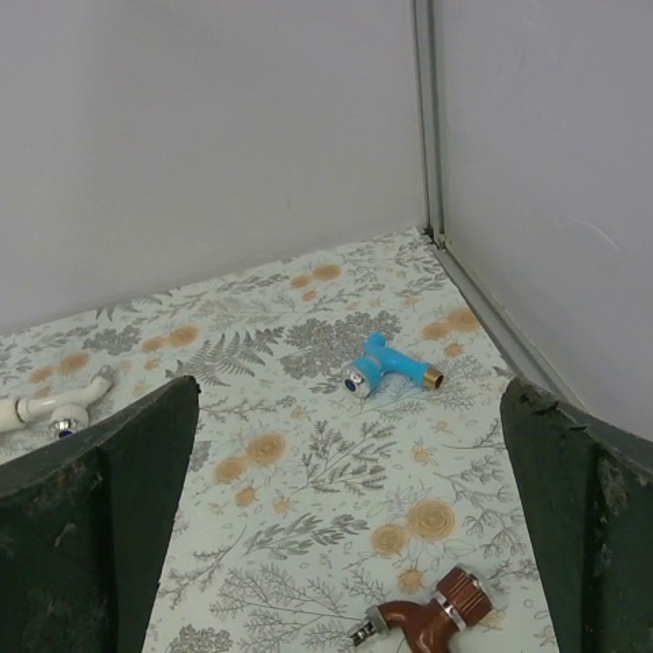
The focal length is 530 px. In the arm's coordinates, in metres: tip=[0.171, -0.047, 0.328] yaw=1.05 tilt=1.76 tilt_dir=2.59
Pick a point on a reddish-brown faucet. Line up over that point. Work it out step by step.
Reddish-brown faucet: at (459, 606)
Going straight down, the gripper lands: below the image
Offset right in the image ≈ 0.032 m
Offset up in the image ≈ 0.057 m
Image right, in the arm's axes = (cos(yaw), sin(yaw)) = (cos(1.05), sin(1.05)) = (0.498, 0.867)
Image up, in the arm's axes = (-sin(yaw), cos(yaw)) = (-0.867, 0.498)
Move = offset right · image right + offset up · image up = 0.032 · (0.498, 0.867) + 0.057 · (-0.867, 0.498) = (-0.033, 0.056) m
New position = tip + move = (0.171, -0.047) + (-0.033, 0.056) = (0.138, 0.009) m
Distance to move = √((-0.033)² + 0.056²) = 0.065 m
Lined up already (within 0.02 m)? 0.065 ≥ 0.02, so no
